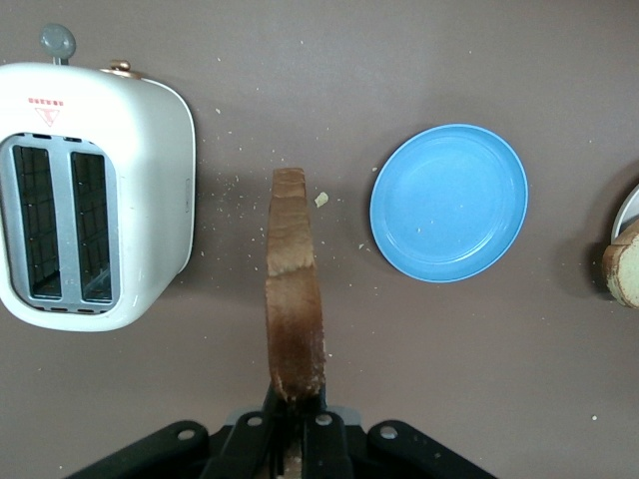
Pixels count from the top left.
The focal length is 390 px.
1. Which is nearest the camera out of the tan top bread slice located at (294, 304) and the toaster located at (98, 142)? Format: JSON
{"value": "tan top bread slice"}
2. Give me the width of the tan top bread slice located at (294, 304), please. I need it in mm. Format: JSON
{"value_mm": 18}
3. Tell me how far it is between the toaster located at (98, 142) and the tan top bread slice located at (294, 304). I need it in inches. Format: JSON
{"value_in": 10}
